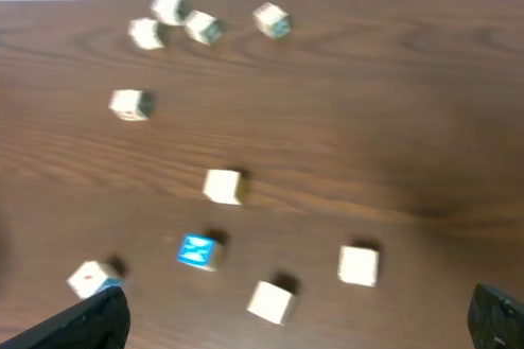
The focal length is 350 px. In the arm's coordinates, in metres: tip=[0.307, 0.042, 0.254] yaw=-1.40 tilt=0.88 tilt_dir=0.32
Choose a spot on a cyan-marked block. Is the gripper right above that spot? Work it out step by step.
Cyan-marked block: pixel (202, 250)
Where the gripper would land: (338, 340)
Error right in the image: about -0.135 m
Error up in the image: about 0.083 m
Image right, in the arm's axes = (cos(yaw), sin(yaw)) = (cos(-1.40), sin(-1.40)) = (0.170, -0.985)
Image up, in the arm's axes = (-sin(yaw), cos(yaw)) = (0.985, 0.170)
Move = error right * image right + error up * image up = -0.135 * (0.170, -0.985) + 0.083 * (0.985, 0.170) = (0.059, 0.147) m
New position = tip + move = (0.307, 0.042) + (0.059, 0.147) = (0.366, 0.189) m
Length of the move = sqrt(0.059^2 + 0.147^2) = 0.158 m
Lined up (within 0.02 m)? 0.158 >= 0.02, so no
